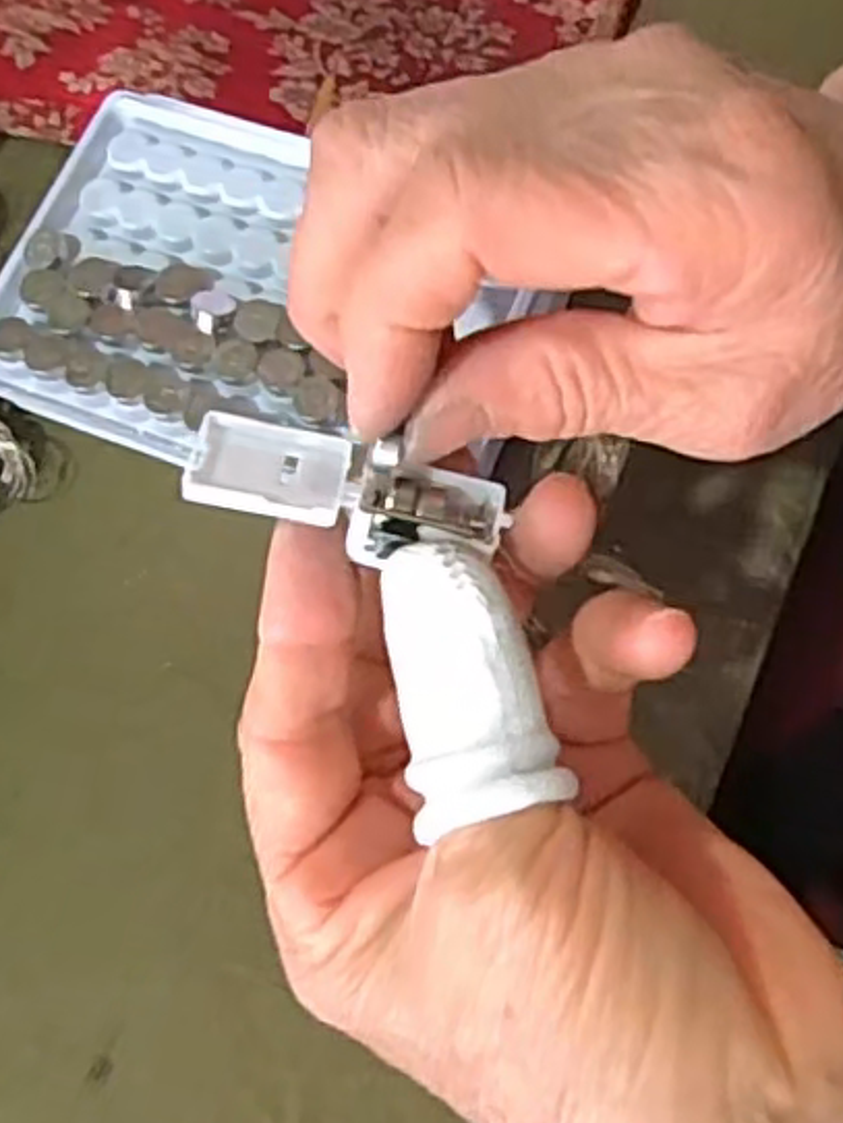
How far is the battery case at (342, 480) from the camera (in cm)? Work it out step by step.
Edges: (196, 437), (496, 548)
True size ≈ 5.6 cm
Size in the image = √((496 − 196)² + (548 − 437)²) = 320 px
Focal length ≈ 1150 px
Depth = focal length × true size / size in the image = 1150 × 5.6 / 320 = 20.1 cm
